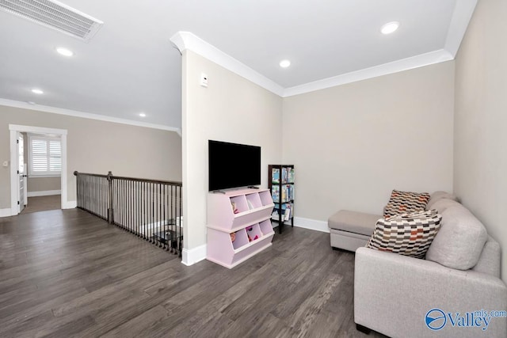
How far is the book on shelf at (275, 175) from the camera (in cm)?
367.6
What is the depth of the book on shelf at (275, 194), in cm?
365.4
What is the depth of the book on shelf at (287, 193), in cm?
371.3
